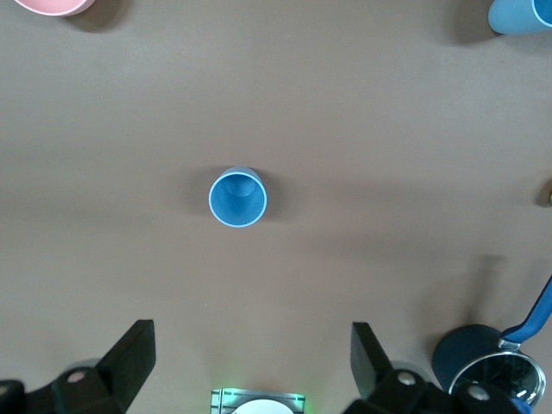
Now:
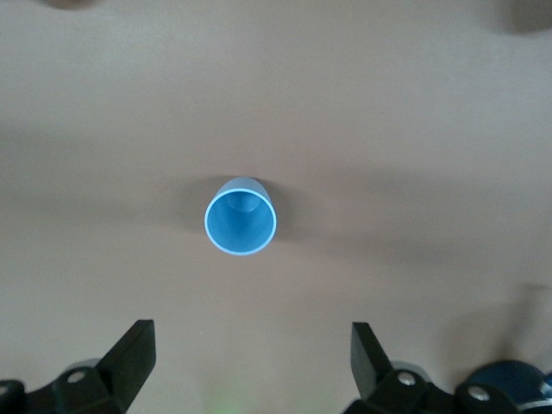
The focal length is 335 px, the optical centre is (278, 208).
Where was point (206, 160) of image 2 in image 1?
[208, 153]
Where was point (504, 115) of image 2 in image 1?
[455, 110]
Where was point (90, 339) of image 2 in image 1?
[109, 313]
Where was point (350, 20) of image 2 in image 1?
[324, 36]
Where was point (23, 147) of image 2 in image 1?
[56, 146]
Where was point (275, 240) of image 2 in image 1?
[269, 219]
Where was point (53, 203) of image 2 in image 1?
[79, 193]
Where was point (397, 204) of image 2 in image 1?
[370, 188]
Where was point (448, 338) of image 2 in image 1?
[421, 306]
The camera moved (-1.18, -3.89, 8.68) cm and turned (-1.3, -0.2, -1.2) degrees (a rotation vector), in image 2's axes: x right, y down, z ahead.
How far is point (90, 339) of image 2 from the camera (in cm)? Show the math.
Same point in image 1: (109, 313)
Lens distortion: small
Corrected for the turn = (109, 313) rotated by (1.3, 0.2, 1.2) degrees = (110, 301)
Parallax in y = 301 - 339 = -38 px
Pixels from centre = 301 - 208 = 93 px
Depth = (focal length * move down - pixels from centre * move ahead) / parallax = (335 * (-3.89) - 93 * 8.68) / (-38) = (-1303.15 - 807.24) / (-38) = -2110.39 / (-38) = 55.5 cm
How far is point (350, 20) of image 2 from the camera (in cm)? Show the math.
Same point in image 1: (324, 36)
Lens distortion: small
Corrected for the turn = (324, 36) rotated by (1.3, 0.2, 1.2) degrees = (329, 27)
Parallax in x = 329 - 350 = -21 px
Pixels from centre = 329 - 278 = 51 px
Depth = (focal length * move right - pixels from centre * move ahead) / parallax = (335 * (-1.18) - 51 * 8.68) / (-21) = (-395.3 - 442.68) / (-21) = -837.98 / (-21) = 39.9 cm
